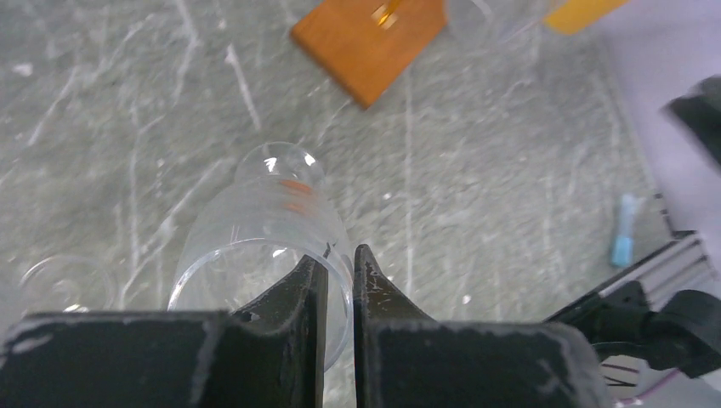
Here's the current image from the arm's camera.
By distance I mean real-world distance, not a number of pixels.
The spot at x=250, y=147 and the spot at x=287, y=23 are sixteen centimetres apart.
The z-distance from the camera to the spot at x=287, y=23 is forty-two centimetres.
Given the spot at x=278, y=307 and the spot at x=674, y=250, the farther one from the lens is the spot at x=674, y=250.
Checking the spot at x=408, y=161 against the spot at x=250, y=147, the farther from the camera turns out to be the spot at x=408, y=161.
